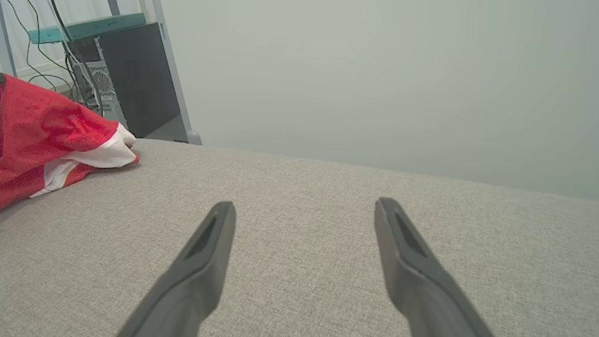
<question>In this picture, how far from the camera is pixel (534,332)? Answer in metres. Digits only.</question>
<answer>0.181</answer>
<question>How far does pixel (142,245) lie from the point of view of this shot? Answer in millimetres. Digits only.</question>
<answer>277</answer>
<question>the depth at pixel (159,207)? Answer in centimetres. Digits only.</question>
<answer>32.9</answer>
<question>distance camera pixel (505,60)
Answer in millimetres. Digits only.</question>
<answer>533</answer>
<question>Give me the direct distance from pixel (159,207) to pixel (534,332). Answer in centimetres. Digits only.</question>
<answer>30.3</answer>
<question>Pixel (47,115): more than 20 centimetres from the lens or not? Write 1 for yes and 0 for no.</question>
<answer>1</answer>
